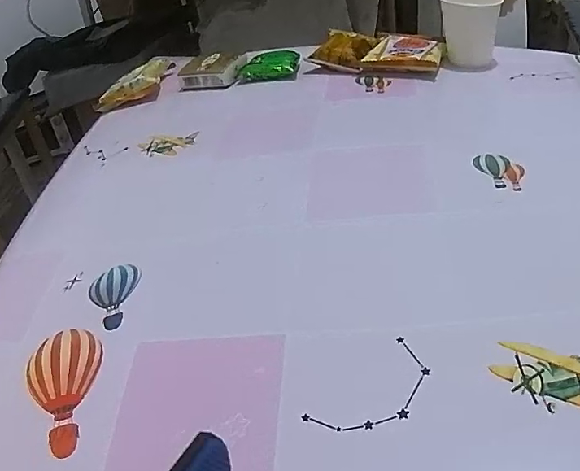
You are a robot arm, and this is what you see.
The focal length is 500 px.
Tell me the distance from the camera to the spot at 283,361. No need to be exact. Don't use digits. -> twenty-six centimetres
Please verify whether the lens is less than 60 centimetres from the pink table at 344,244. Answer yes or no. -> yes
Can you see the green packet? Answer yes or no. -> yes
please estimate depth for the white paper cup
No need to be exact. Don't use digits. -> forty-nine centimetres
Where in the image can you see a yellow packet? -> 132,82
Figure out whether the spot at 455,357 or the spot at 578,386 is nearer the camera. -> the spot at 578,386
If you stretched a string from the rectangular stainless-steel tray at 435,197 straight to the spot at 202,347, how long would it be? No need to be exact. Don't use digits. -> no rectangular stainless-steel tray in this image
